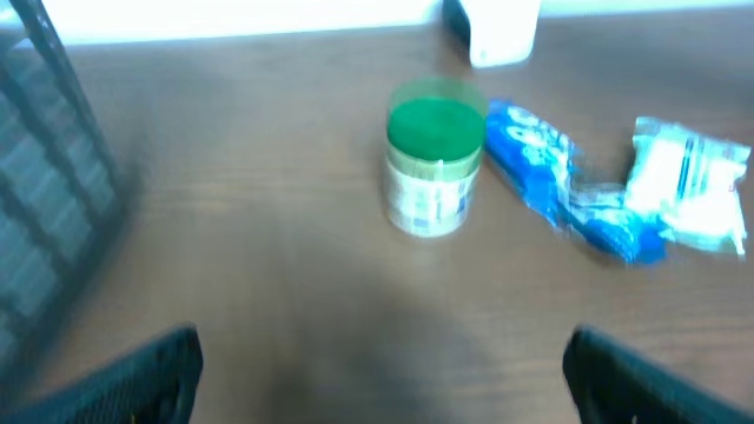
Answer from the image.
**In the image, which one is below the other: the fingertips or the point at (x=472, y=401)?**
The point at (x=472, y=401).

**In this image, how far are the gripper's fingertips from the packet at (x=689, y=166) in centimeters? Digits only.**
32.2

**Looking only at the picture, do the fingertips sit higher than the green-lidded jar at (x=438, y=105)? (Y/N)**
N.

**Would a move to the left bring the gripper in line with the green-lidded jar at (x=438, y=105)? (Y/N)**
N.

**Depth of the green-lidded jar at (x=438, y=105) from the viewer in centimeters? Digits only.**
26.8

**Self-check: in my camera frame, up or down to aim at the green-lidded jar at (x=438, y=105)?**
up

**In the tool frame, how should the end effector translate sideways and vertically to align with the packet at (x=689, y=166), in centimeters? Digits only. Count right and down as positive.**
[24.2, 2.6]

